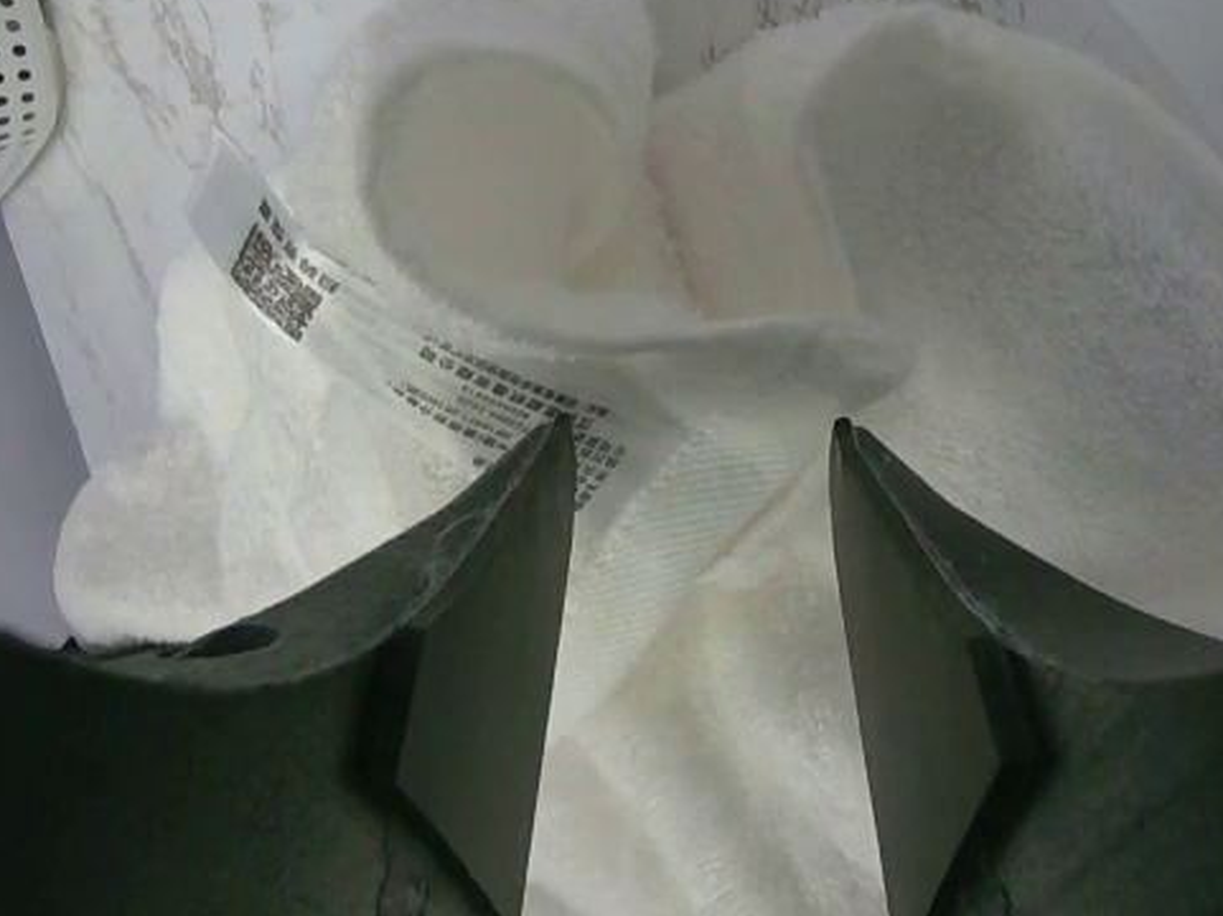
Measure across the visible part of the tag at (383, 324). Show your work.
Physical span ≈ 8.2 cm
Edges: (189, 206), (640, 482)
Apparent span = √((640 − 189)² + (482 − 206)²) = 529 px
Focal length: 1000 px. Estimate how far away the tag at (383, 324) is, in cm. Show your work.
Distance = focal length × physical span / apparent span = 1000 × 8.2 / 529 = 15.5 cm
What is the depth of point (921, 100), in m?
0.16
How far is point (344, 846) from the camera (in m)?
0.06
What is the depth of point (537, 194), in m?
0.15
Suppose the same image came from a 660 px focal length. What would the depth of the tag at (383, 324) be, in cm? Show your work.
Distance = focal length × physical span / apparent span = 660 × 8.2 / 529 = 10.2 cm
